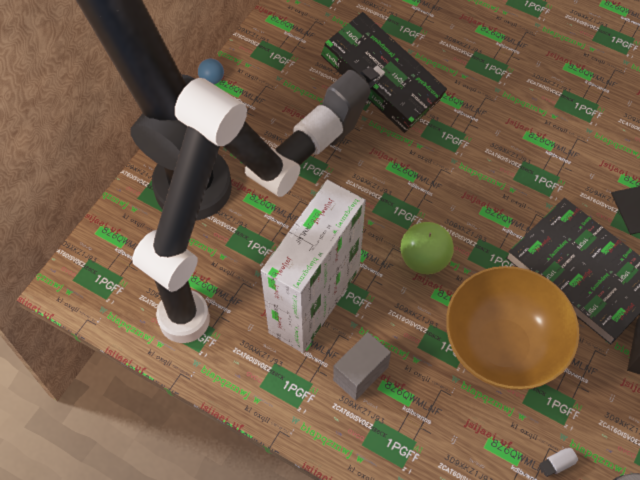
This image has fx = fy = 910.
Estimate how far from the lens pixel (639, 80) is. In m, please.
Estimated at 1.5 m.
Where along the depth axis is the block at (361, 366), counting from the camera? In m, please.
1.2 m or so.
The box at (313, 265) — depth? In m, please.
The camera is 1.1 m from the box at (313, 265).
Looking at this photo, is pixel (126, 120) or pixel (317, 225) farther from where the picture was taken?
Pixel (126, 120) is more distant.
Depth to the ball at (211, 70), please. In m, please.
It's about 1.5 m away.
